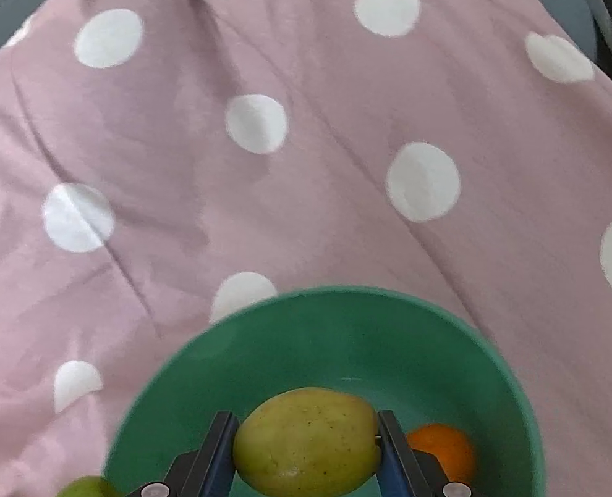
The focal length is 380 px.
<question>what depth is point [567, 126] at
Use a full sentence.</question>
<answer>Point [567, 126] sits 245 millimeters from the camera.</answer>
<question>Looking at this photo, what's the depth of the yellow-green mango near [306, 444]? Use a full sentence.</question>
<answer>In camera coordinates, the yellow-green mango near [306, 444] has a depth of 87 millimeters.</answer>
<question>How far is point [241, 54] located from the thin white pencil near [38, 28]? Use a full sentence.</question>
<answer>I can't tell, because I don't see any thin white pencil.</answer>
